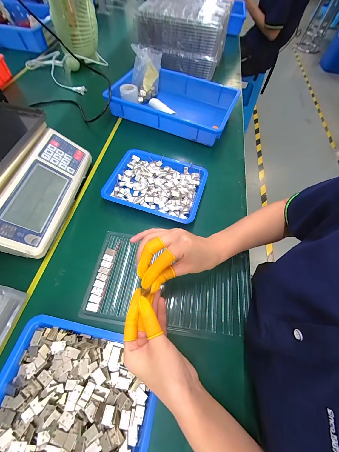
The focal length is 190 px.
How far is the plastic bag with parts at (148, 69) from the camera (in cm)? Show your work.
Edges: (139, 45), (140, 103)
True span ≈ 18.6 cm
Span in pixels = √((140 − 139)² + (103 − 45)²) = 58 px
Depth = focal length × true span ÷ span in pixels = 190 × 18.6 ÷ 58 = 60.9 cm
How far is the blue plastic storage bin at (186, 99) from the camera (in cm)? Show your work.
Edges: (114, 83), (227, 120)
True span ≈ 38.6 cm
Span in pixels = √((227 − 114)² + (120 − 83)²) = 119 px
Depth = focal length × true span ÷ span in pixels = 190 × 38.6 ÷ 119 = 61.6 cm
